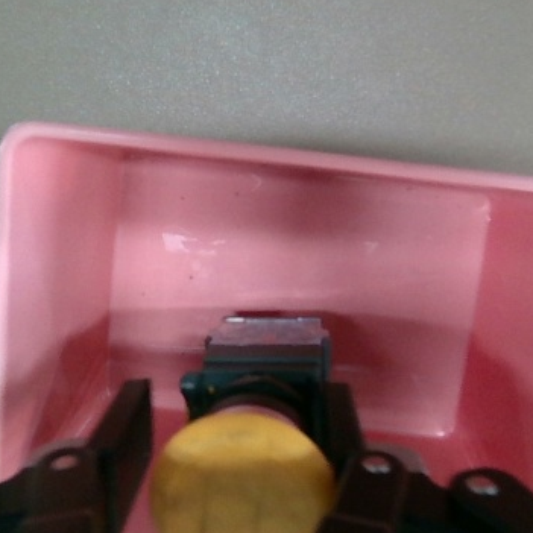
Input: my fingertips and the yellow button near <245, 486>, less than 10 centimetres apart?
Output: yes
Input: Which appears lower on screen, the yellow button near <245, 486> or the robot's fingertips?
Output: the yellow button near <245, 486>
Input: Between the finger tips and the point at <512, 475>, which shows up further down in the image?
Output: the point at <512, 475>
